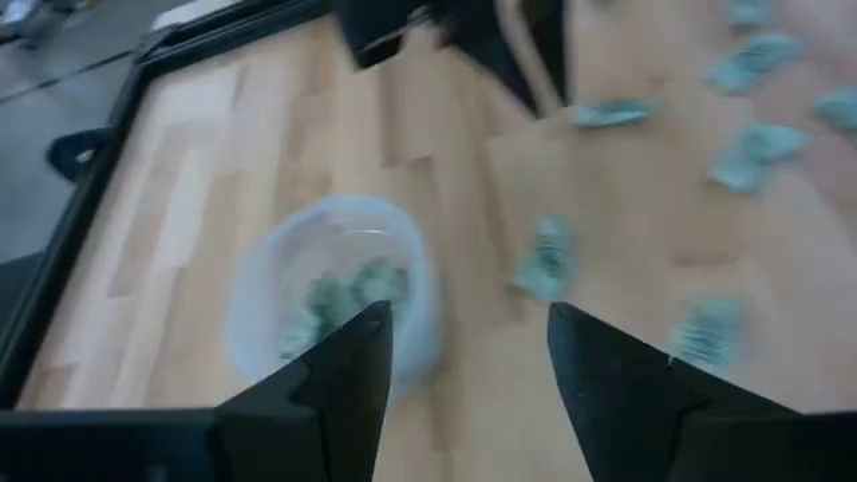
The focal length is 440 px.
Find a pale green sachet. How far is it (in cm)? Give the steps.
Location: (769, 51)
Edges: (718, 87), (788, 37)
Span in pixels = √((788 - 718)² + (87 - 37)²) = 86 px
Physical span ≈ 6.1 cm
Depth = focal length · physical span / span in pixels = 440 · 6.1 / 86 = 31.2 cm
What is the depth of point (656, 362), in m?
0.073
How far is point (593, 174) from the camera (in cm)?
29.8
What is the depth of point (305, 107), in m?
0.435
